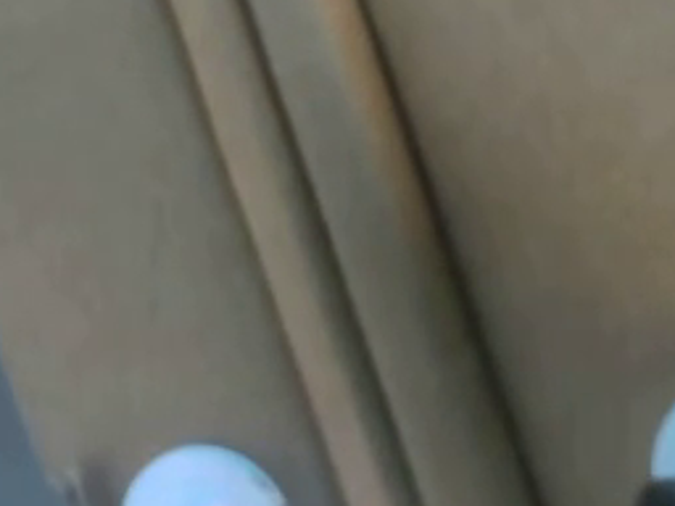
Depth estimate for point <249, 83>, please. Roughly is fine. Close to 13 cm.
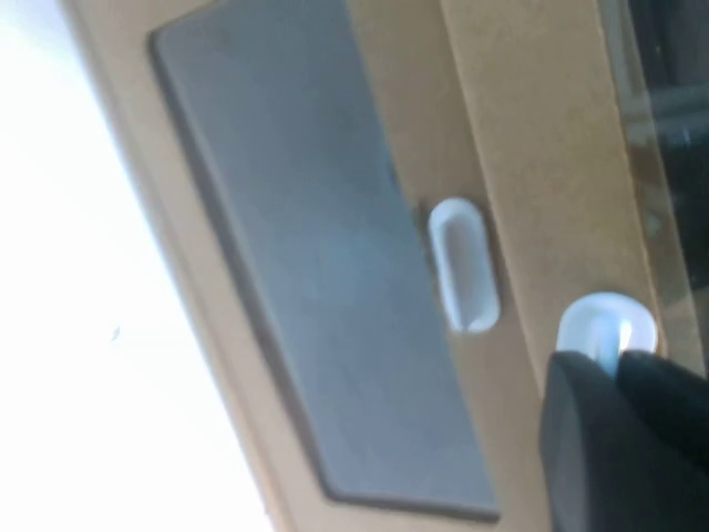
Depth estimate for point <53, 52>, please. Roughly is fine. Close to 24 cm.
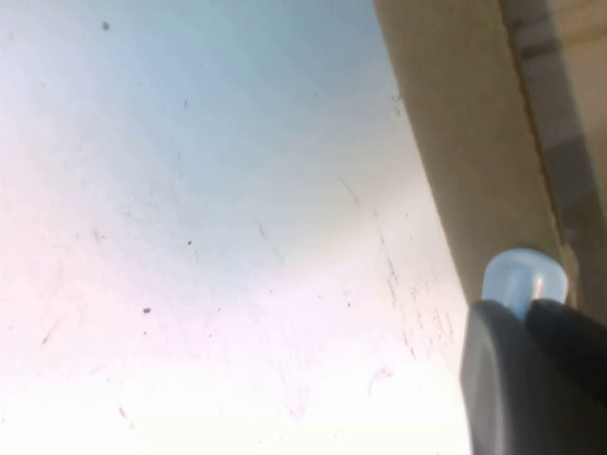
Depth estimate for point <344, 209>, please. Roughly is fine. Close to 35 cm.
